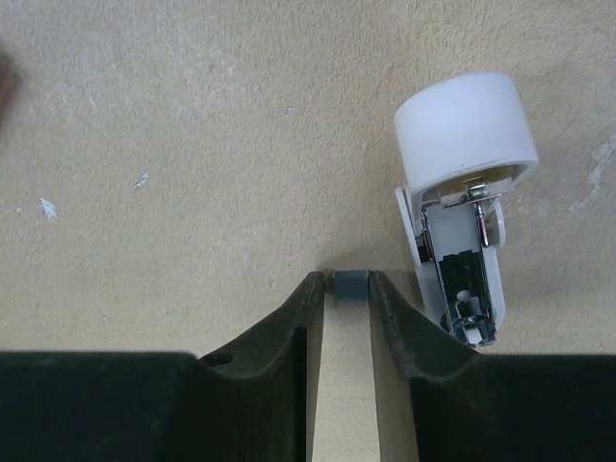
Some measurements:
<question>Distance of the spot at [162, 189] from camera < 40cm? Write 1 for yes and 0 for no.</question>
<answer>1</answer>
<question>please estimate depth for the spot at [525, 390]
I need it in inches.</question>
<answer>1.2in</answer>
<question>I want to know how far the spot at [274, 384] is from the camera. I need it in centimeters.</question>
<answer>6.0cm</answer>
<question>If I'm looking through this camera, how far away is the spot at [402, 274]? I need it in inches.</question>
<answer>5.8in</answer>
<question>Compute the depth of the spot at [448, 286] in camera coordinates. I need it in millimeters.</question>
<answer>121mm</answer>
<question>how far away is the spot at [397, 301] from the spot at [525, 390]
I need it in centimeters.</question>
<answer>7.8cm</answer>
